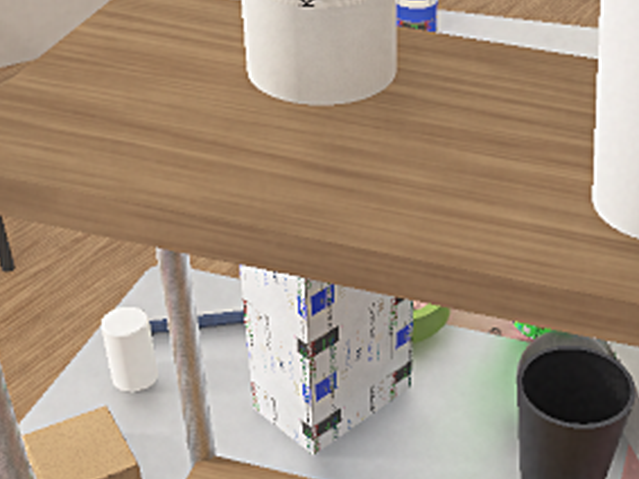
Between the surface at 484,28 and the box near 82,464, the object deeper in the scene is the surface at 484,28.
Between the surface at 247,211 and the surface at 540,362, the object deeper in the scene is the surface at 540,362.
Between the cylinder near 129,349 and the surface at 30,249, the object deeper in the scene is the surface at 30,249.
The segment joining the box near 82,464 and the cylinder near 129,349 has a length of 0.09 metres.
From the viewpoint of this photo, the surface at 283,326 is 0.68 metres away.
